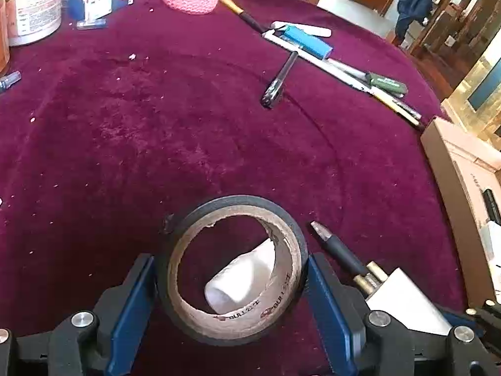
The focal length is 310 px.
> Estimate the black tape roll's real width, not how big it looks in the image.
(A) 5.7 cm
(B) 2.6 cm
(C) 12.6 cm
A
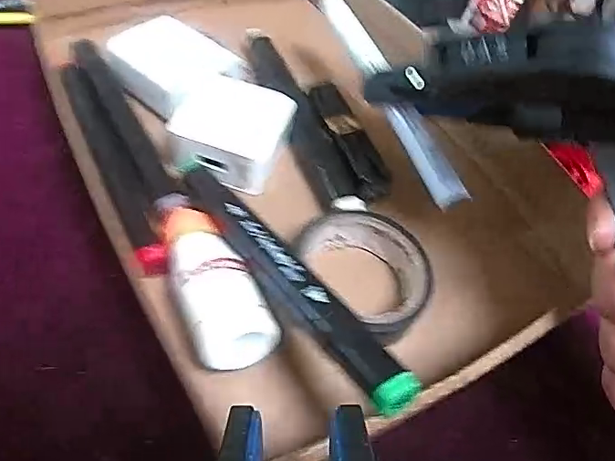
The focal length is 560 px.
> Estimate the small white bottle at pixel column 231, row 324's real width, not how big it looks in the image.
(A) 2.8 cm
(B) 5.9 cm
A
